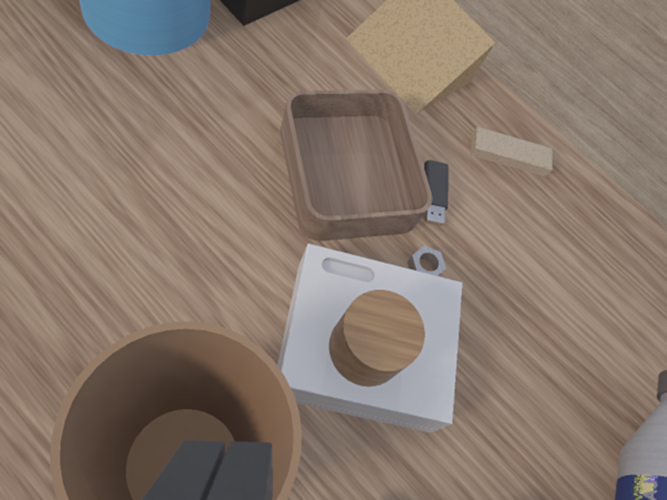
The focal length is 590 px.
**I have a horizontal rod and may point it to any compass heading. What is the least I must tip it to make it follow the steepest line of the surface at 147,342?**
82 deg

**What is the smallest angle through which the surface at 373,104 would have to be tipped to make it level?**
90 deg

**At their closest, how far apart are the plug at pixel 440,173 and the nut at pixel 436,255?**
0.02 m

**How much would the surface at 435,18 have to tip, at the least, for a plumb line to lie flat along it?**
55 deg

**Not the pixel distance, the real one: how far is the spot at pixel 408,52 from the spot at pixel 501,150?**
0.10 m

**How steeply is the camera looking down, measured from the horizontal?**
62 deg

